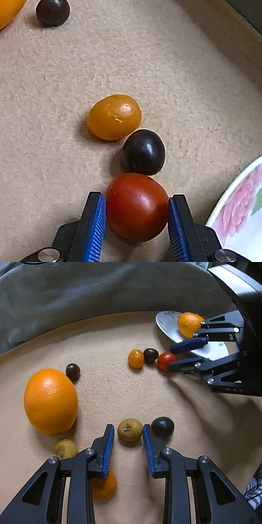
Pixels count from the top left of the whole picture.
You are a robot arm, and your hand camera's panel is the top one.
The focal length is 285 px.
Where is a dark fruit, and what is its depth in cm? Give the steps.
Pixel: (143, 151)
Edge pixels: (122, 148), (165, 155)
Apparent size = √((165 - 122)² + (155 - 148)²) = 44 px
Real size ≈ 2.2 cm
Depth = focal length × real size / apparent size = 285 × 2.2 / 44 = 14.2 cm
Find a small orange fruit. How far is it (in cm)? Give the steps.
Pixel: (114, 117)
Edge pixels: (91, 135), (136, 100)
Apparent size = √((136 - 91)² + (135 - 100)²) = 57 px
Real size ≈ 3.0 cm
Depth = focal length × real size / apparent size = 285 × 3.0 / 57 = 15.0 cm
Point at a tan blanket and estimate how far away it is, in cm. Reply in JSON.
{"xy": [39, 69], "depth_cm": 16.8}
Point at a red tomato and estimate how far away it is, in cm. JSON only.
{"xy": [137, 207], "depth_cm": 11.7}
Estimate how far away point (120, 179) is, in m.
0.13
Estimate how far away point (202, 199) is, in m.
0.15
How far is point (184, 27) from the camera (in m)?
0.20
